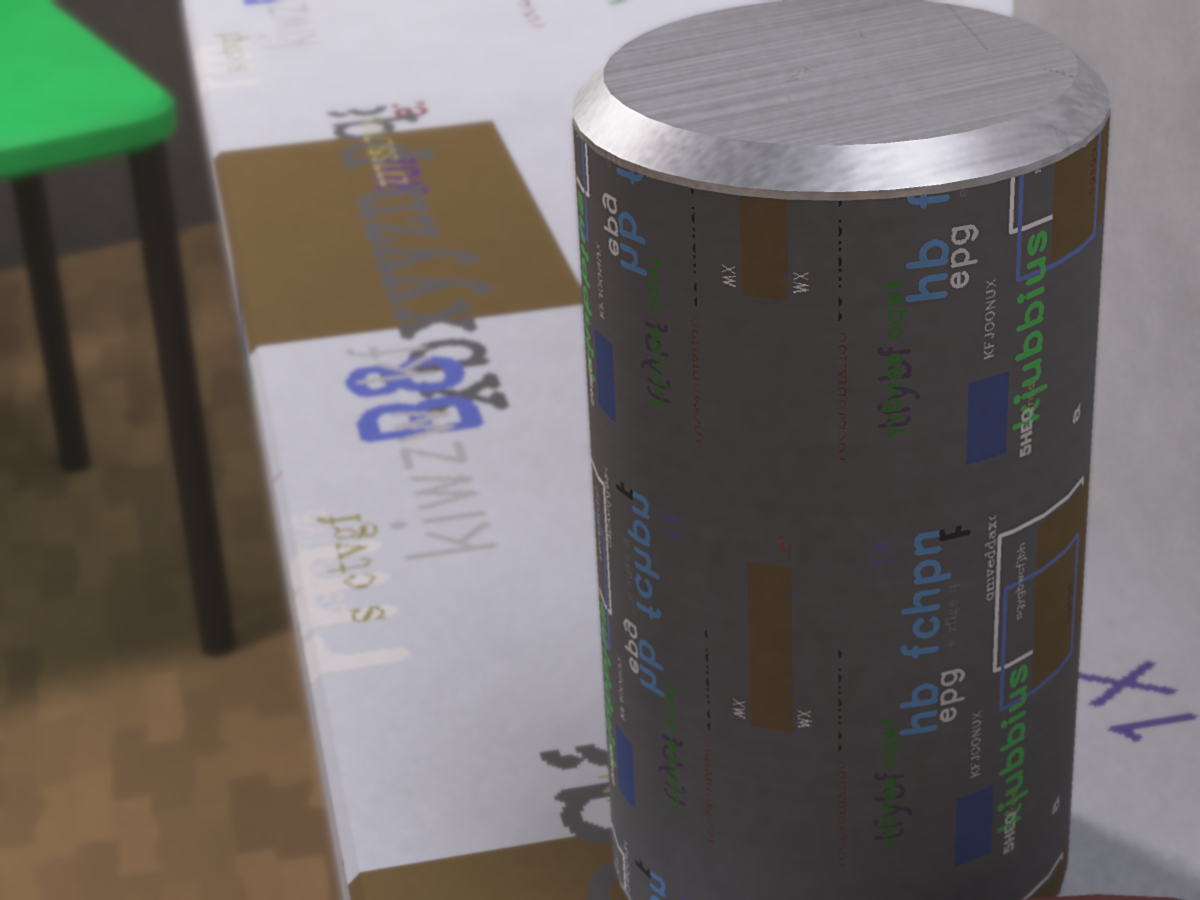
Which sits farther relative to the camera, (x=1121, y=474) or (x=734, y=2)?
(x=734, y=2)

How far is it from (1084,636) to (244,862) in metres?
1.284

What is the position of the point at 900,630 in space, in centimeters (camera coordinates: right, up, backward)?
(3.7, -2.2, -28.2)

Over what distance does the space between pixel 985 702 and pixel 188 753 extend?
149.2 centimetres

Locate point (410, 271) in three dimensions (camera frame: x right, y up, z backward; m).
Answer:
(-0.045, 0.042, -0.547)

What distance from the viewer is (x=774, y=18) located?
11.85 inches

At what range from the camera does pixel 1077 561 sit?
0.298 m

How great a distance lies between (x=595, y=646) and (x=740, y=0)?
1.261ft

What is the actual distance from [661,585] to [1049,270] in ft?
0.206

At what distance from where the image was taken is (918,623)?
282 mm

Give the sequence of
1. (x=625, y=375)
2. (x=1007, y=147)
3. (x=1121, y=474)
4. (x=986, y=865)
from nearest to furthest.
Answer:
(x=1007, y=147) → (x=625, y=375) → (x=986, y=865) → (x=1121, y=474)

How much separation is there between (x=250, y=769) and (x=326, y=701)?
1.351 meters

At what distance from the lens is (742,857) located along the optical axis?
0.302 metres

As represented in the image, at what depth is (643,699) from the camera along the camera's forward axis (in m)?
0.303

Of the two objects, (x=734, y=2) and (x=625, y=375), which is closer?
(x=625, y=375)

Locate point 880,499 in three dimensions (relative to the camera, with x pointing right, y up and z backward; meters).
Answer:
(0.033, -0.006, -0.273)

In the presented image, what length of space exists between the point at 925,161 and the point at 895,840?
9.2cm

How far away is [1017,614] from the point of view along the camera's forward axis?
0.288 m

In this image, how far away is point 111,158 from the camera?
2.607 meters

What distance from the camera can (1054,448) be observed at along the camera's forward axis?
0.282 meters

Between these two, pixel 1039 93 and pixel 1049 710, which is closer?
pixel 1039 93

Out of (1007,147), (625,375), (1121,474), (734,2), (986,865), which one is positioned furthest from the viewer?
(734,2)

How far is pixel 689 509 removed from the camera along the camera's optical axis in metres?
0.282
